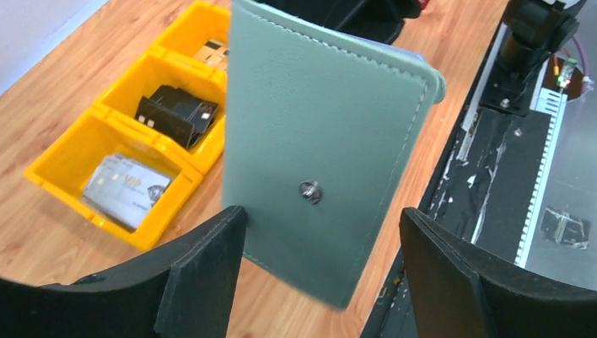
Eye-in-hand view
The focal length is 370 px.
Of pixel (431,209) and pixel (325,80), the camera is closer to pixel (325,80).
Between pixel (265,211) and pixel (272,329), the one that lies farther from the camera is pixel (272,329).
The real-world distance between pixel (325,80) and pixel (86,99) is approximately 0.641 m.
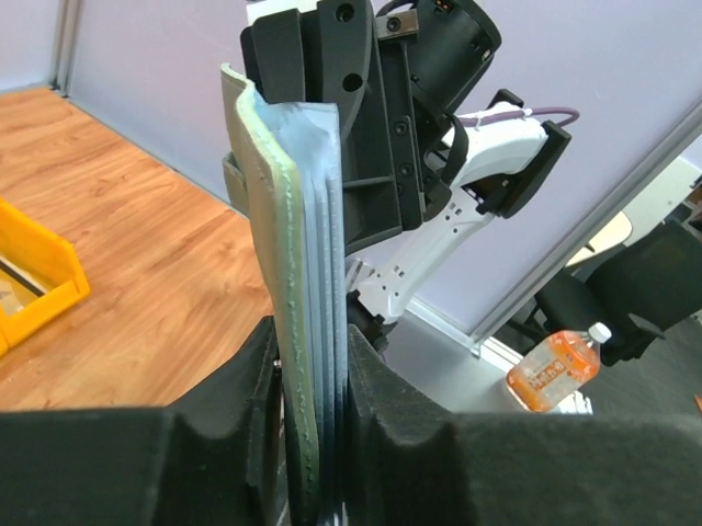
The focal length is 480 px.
Of pixel (206,249) and pixel (543,296), the camera is closer to pixel (206,249).
Between pixel (6,156) and pixel (276,468), the one that lies farther from the camera is pixel (6,156).
The real-world distance between pixel (420,374) and pixel (543,296) is approximately 1.735 m.
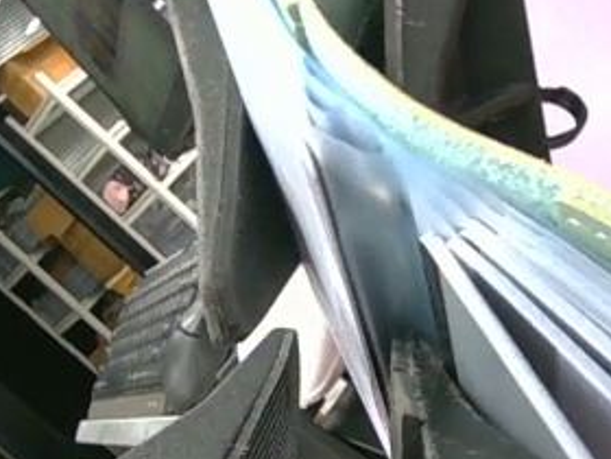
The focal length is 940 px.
Of pixel (112,193) and pixel (289,350), the camera is closer to pixel (289,350).
Between pixel (472,283) and pixel (273,110), the one that lies farther from the camera is pixel (273,110).
The real-world distance between pixel (289,350) and pixel (260,197) is approximately 0.043 m.
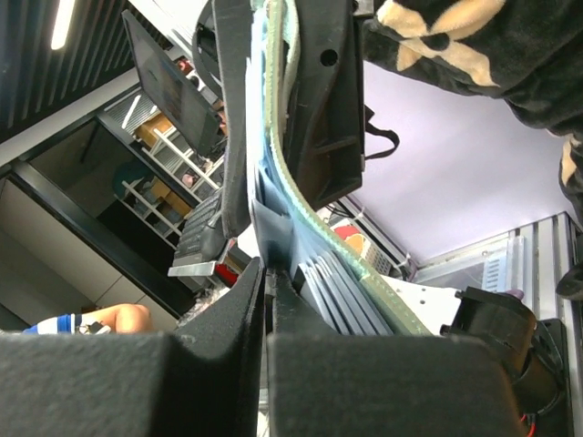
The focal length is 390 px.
Of pixel (199,231) and pixel (510,125), the camera is closer to pixel (510,125).
Between pixel (521,309) and pixel (215,179), the one that lies farther from the camera is pixel (215,179).
The real-world distance between pixel (521,309) and pixel (514,214) is approximately 0.323 m.
